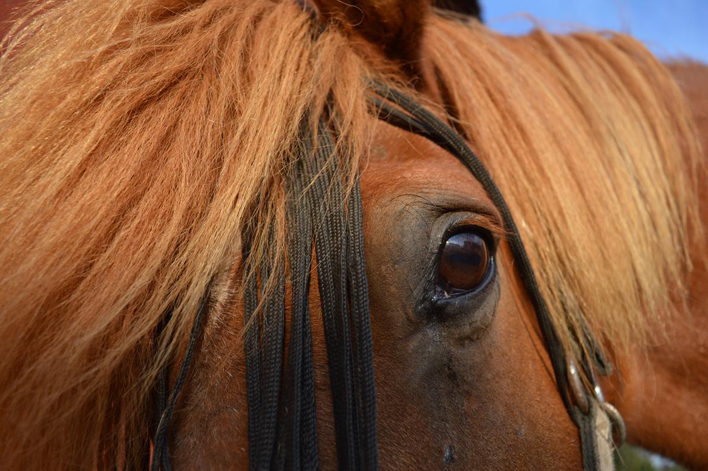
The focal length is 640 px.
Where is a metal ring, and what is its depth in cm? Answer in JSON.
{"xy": [578, 387], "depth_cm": 34.5}
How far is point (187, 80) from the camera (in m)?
0.31
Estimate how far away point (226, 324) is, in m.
0.29
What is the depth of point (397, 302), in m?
0.29
